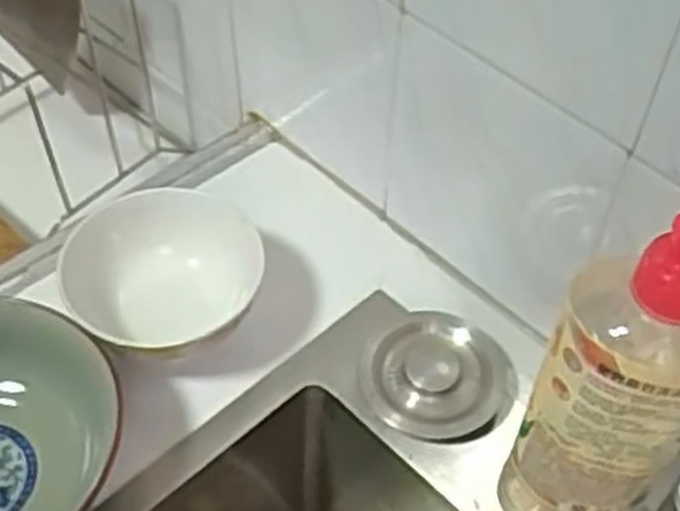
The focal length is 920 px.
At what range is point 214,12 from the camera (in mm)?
698

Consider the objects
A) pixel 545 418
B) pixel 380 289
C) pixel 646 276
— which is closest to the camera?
pixel 646 276

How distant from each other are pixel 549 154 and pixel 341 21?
0.182m

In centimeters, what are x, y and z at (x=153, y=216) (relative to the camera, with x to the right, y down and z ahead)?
(-11.0, -2.3, 54.8)

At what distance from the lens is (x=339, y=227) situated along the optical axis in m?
0.608

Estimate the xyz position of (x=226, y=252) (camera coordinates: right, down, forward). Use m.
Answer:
(-0.067, -0.002, 0.550)

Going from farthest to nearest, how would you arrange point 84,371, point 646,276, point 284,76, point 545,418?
point 284,76
point 84,371
point 545,418
point 646,276

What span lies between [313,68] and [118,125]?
18.7 cm

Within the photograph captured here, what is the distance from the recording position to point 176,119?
2.517ft

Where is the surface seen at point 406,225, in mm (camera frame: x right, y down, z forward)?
(46, -21, 633)

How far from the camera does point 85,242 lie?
526 millimetres

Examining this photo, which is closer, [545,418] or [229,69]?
[545,418]

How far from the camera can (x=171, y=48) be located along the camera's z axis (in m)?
0.762

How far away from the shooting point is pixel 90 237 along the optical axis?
525mm

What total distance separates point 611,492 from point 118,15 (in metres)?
0.536

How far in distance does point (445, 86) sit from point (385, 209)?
11.6 centimetres

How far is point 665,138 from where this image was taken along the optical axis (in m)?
0.404

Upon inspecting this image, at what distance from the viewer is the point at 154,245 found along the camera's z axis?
0.553 metres

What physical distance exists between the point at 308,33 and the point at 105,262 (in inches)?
10.01

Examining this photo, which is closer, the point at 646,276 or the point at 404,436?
the point at 646,276

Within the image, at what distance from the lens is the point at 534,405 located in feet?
1.338

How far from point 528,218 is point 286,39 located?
0.235 meters

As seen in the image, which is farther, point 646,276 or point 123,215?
point 123,215
